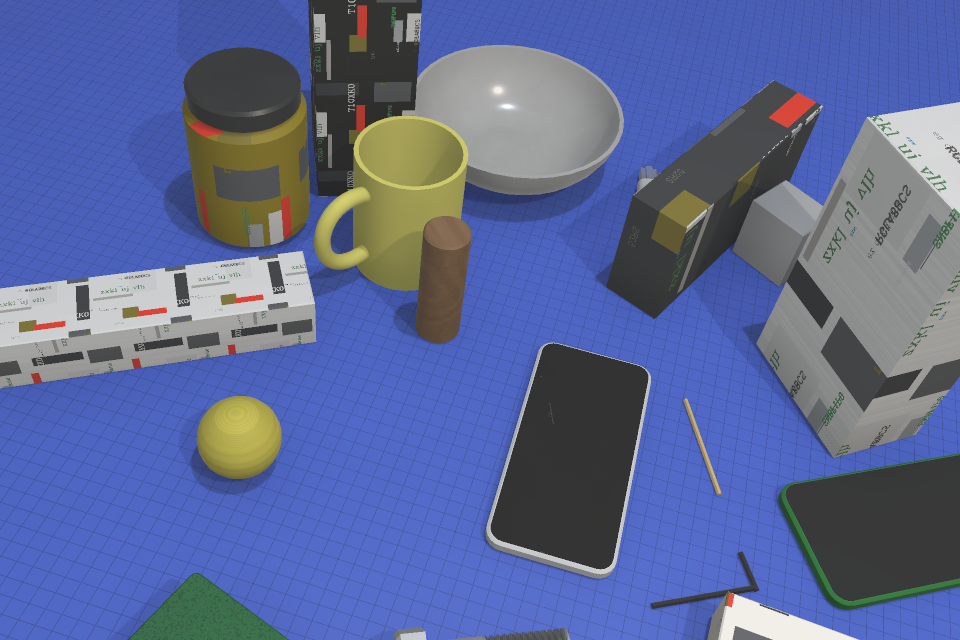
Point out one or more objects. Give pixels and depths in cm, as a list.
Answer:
- mug [395,206]: 59.1 cm
- block [777,230]: 66.0 cm

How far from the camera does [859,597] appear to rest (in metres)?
0.524

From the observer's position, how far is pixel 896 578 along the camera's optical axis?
1.752 ft

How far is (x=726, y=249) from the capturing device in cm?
70.0

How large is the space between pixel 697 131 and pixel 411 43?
0.914 ft

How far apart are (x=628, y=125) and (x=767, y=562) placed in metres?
0.377

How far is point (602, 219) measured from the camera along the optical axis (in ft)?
2.330

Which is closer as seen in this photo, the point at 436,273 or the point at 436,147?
the point at 436,273

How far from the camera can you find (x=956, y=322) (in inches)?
20.14

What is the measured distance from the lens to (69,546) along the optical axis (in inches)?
19.94

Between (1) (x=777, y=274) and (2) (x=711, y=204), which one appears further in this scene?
(1) (x=777, y=274)

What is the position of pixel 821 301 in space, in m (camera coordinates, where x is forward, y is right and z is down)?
(0.573, 0.197, -0.011)

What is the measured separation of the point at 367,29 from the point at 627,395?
0.887ft

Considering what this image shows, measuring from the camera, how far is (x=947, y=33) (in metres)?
0.928

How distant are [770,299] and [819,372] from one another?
0.098 meters

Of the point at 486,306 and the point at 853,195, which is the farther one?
the point at 486,306

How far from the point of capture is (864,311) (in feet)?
1.771

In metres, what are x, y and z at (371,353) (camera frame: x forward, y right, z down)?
(0.609, -0.066, 0.020)
